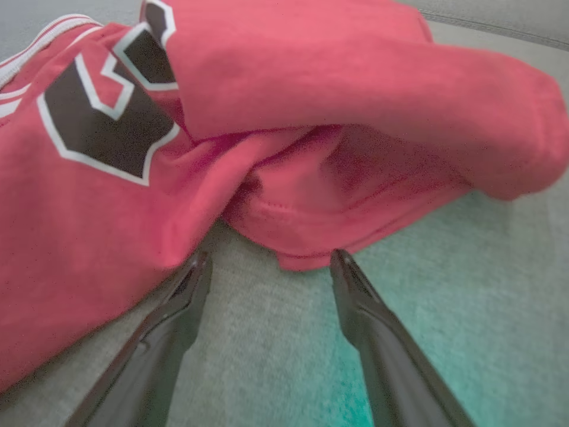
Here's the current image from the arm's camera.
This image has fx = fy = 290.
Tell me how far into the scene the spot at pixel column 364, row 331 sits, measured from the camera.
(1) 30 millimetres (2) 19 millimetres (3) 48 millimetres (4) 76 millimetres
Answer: (4) 76 millimetres
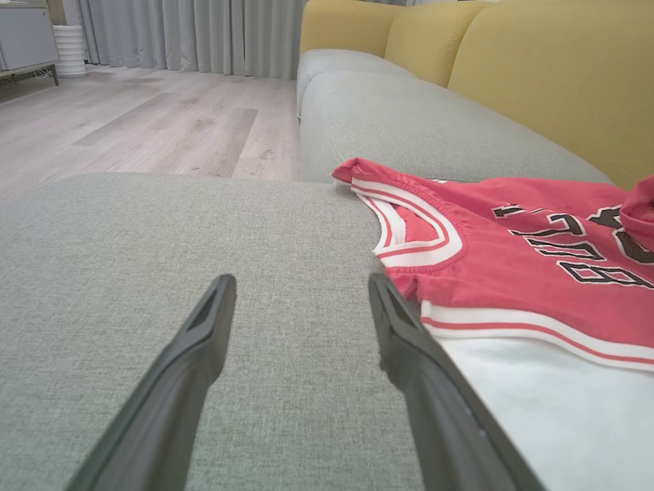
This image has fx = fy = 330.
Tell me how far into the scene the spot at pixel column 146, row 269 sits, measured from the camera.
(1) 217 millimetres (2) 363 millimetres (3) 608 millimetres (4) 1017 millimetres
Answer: (1) 217 millimetres
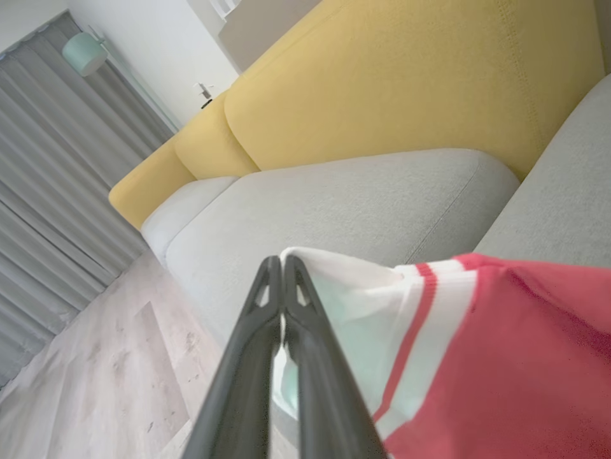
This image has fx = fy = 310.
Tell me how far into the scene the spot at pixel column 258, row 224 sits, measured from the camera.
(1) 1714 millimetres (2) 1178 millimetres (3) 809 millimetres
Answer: (3) 809 millimetres
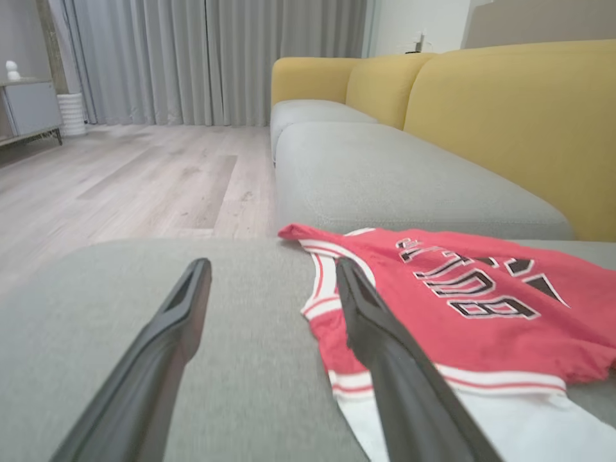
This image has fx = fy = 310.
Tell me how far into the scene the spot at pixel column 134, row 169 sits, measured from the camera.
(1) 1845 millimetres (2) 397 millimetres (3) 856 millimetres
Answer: (1) 1845 millimetres
